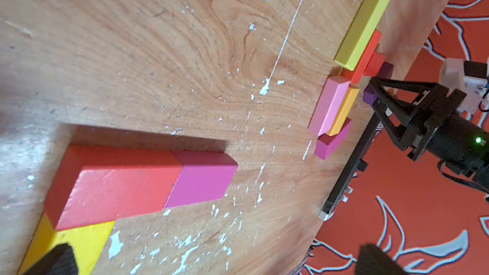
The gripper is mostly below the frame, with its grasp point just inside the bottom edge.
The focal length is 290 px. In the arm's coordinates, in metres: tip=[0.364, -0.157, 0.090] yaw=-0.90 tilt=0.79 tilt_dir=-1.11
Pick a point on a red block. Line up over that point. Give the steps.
Red block: at (111, 184)
Spot straight below the gripper: (121, 156)
Offset right in the picture ≈ -0.008 m
Offset up in the picture ≈ -0.009 m
Picture right, in the arm's axes = (cos(yaw), sin(yaw)) = (cos(-0.90), sin(-0.90)) = (0.622, -0.783)
Picture up, in the arm's axes = (-sin(yaw), cos(yaw)) = (0.783, 0.622)
Move = offset right × picture right + offset up × picture up = -0.008 × (0.622, -0.783) + (-0.009) × (0.783, 0.622) = (-0.012, 0.001) m
Goal = tip + move = (0.364, -0.157) + (-0.012, 0.001) = (0.352, -0.156) m
Distance to move = √((-0.012)² + 0.001²) = 0.012 m
Lined up already (within 0.02 m)? 0.012 < 0.02, so yes
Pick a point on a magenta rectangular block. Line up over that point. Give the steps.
Magenta rectangular block: at (336, 84)
Spot straight below the gripper: (121, 156)
Offset right in the picture ≈ 0.226 m
Offset up in the picture ≈ -0.066 m, ignoring height (the point only appears above the landing spot because of the viewpoint)
Picture right, in the arm's axes = (cos(yaw), sin(yaw)) = (cos(-0.90), sin(-0.90)) = (0.622, -0.783)
Picture up, in the arm's axes = (-sin(yaw), cos(yaw)) = (0.783, 0.622)
Move = offset right × picture right + offset up × picture up = 0.226 × (0.622, -0.783) + (-0.066) × (0.783, 0.622) = (0.089, -0.218) m
Goal = tip + move = (0.364, -0.157) + (0.089, -0.218) = (0.453, -0.375) m
Distance to move = √(0.089² + (-0.218)²) = 0.235 m
Lined up already (within 0.02 m)? 0.235 ≥ 0.02, so no
